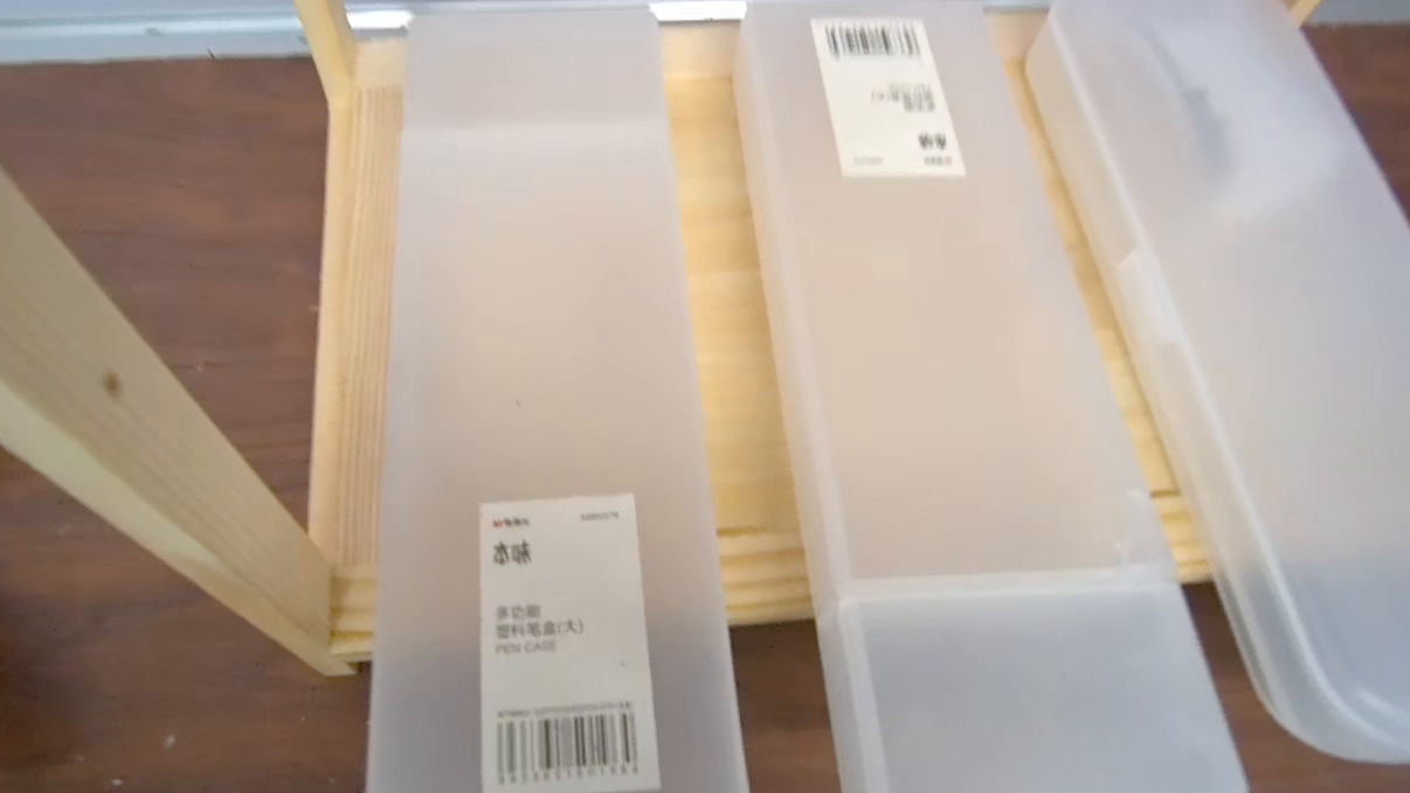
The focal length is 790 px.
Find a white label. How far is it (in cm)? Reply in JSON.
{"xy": [565, 612], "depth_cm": 15.7}
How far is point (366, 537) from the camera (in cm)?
18.8
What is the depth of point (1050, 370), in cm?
18.6
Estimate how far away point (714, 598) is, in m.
0.160
